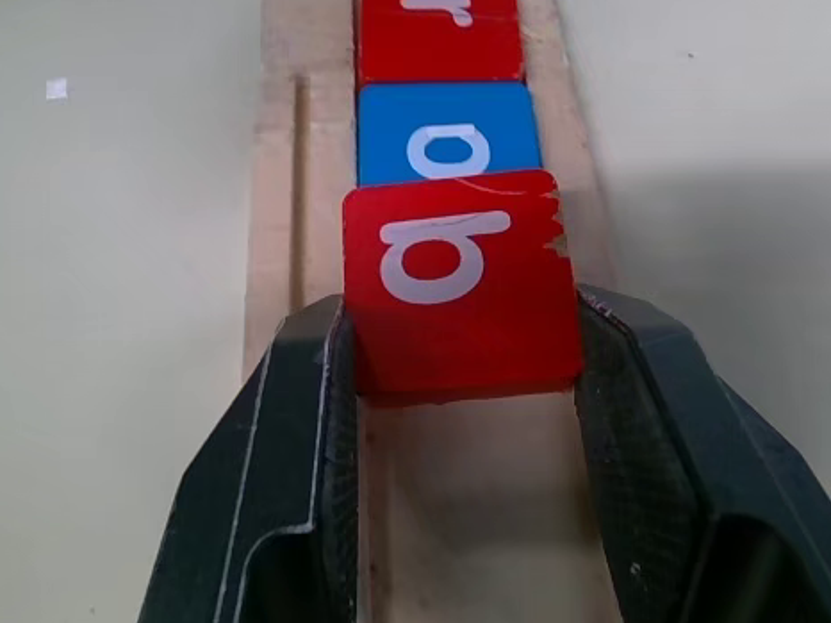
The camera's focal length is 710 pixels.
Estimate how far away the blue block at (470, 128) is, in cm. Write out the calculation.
Physical span ≈ 3.1 cm
Edges: (357, 136), (533, 124)
Apparent span = √((533 − 357)² + (136 − 124)²) = 176 px
Distance from the camera = focal length × physical span / apparent span = 710 × 3.1 / 176 = 12.5 cm
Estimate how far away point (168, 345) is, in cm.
11.4
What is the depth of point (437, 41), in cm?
13.4
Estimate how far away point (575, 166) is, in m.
0.13
